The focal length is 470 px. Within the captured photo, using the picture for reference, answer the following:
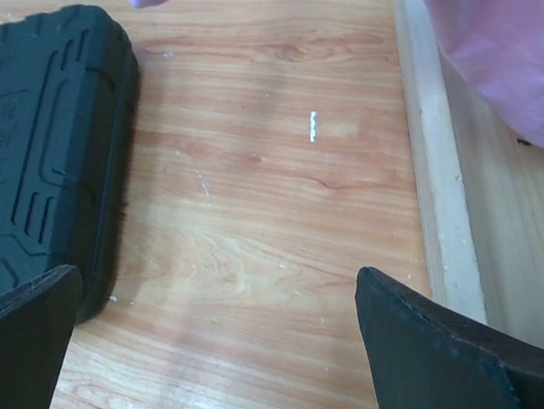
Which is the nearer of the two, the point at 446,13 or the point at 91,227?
the point at 446,13

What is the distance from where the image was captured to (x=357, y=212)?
30.7cm

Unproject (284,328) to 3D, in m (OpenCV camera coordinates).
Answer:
(0.007, 0.075, 0.283)

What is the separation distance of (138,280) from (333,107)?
18.7 cm

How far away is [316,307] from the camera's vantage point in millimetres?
285

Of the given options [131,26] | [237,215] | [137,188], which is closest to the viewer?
[237,215]

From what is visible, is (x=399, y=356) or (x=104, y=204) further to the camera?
(x=104, y=204)

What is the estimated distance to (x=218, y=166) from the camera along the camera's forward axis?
0.34m

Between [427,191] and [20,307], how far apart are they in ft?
0.71

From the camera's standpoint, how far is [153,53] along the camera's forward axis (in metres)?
0.41

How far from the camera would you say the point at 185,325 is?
0.30m

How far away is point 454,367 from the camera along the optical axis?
87 millimetres

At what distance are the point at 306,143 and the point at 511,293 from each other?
160 millimetres

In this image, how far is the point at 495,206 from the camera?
28.3cm

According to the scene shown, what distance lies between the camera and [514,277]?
26.4cm

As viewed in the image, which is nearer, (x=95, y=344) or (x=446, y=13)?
(x=446, y=13)

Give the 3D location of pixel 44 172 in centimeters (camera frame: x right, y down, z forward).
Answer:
(-14.7, -2.1, 29.1)

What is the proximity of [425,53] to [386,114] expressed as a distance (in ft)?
0.19

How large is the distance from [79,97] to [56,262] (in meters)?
0.12

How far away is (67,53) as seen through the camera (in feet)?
1.11

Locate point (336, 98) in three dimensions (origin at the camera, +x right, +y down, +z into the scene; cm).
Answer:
(4.7, -7.7, 35.0)

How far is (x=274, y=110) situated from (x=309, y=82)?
0.115 ft

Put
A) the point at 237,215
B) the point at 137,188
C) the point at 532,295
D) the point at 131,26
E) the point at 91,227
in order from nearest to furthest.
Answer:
the point at 532,295
the point at 91,227
the point at 237,215
the point at 137,188
the point at 131,26
